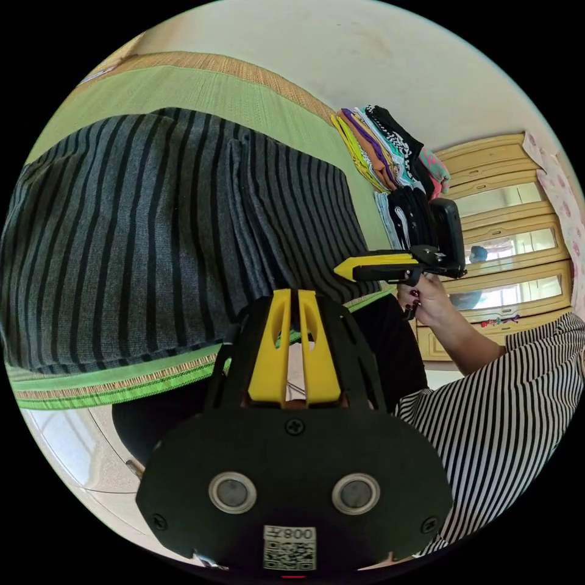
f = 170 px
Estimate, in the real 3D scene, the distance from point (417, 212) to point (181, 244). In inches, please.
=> roughly 36.9 in
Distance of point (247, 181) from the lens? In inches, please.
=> roughly 9.4 in
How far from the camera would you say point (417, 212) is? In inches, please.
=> roughly 25.3 in
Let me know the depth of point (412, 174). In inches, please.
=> roughly 26.6 in
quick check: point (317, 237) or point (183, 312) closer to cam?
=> point (183, 312)
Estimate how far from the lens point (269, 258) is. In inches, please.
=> roughly 9.6 in
